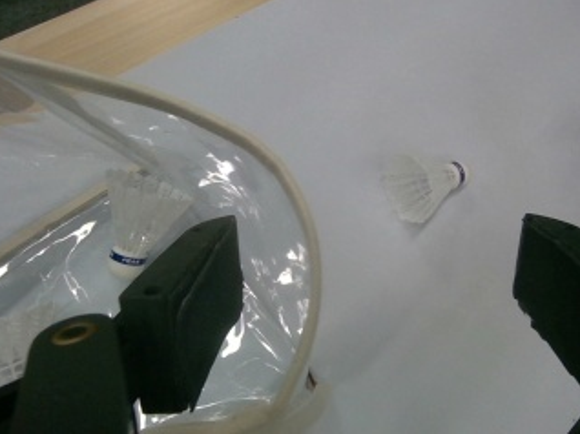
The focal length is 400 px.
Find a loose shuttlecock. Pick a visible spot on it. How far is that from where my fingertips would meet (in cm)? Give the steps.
Where the fingertips would meet: pixel (373, 241), depth: about 11.4 cm
Loose shuttlecock: pixel (422, 185), depth: about 38.1 cm
Forward = object depth - fingertip depth = 38.1 - 11.4 = 26.7 cm
Right of the fingertips: about 6.9 cm
Down from the fingertips: about -3.7 cm
Distance = sqrt(forward^2 + right^2 + down^2) = sqrt(26.7^2 + 6.9^2 + (-3.7)^2) = 27.8 cm
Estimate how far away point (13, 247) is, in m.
0.30
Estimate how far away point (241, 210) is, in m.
0.34
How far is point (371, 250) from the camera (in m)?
0.36
